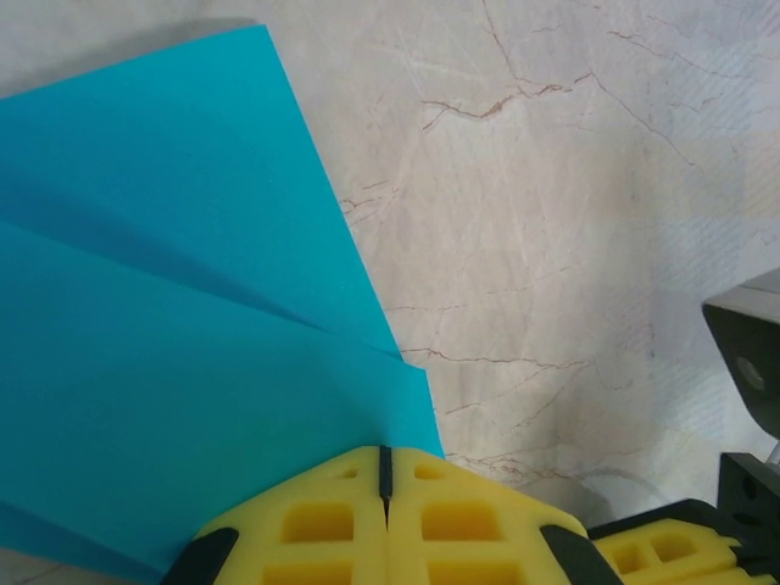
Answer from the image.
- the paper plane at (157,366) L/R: left
